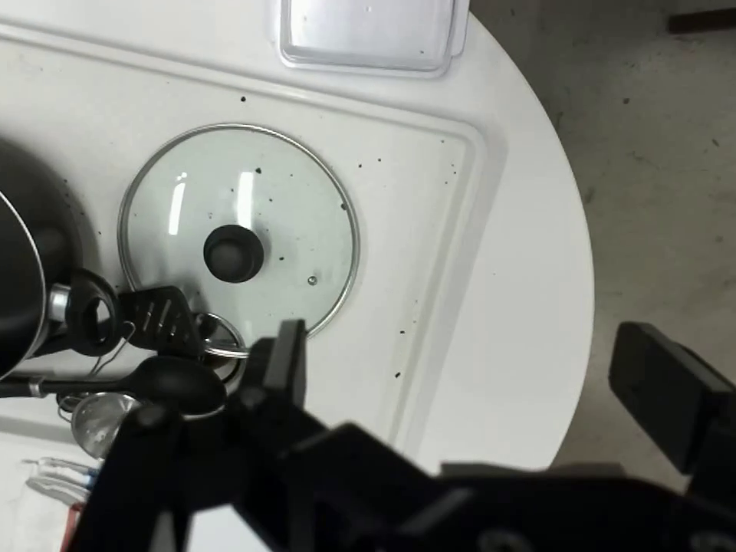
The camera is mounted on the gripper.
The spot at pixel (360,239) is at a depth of 577 millimetres.
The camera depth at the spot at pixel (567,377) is 634 millimetres.
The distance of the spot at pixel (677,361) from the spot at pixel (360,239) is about 453 millimetres.
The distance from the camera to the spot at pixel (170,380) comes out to 572 millimetres.
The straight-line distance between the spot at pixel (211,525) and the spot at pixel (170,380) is 234 millimetres.
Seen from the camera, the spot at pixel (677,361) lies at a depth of 135 millimetres.
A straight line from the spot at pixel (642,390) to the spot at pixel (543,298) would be 469 millimetres long.
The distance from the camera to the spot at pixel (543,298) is 603 millimetres.
